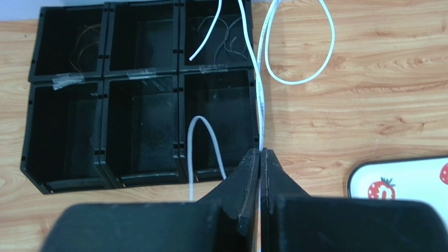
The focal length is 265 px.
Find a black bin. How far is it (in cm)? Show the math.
Location: (102, 125)
Edge pixels: (24, 140), (99, 133)
Span in the image = sqrt((99 - 24)**2 + (140 - 133)**2) = 75 px
Real span ~ 11.8 cm
Distance = focal length * real span / span in the image = 265 * 11.8 / 75 = 41.7 cm
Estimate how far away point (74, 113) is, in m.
0.489
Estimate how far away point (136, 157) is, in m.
0.472
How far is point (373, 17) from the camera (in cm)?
52.0
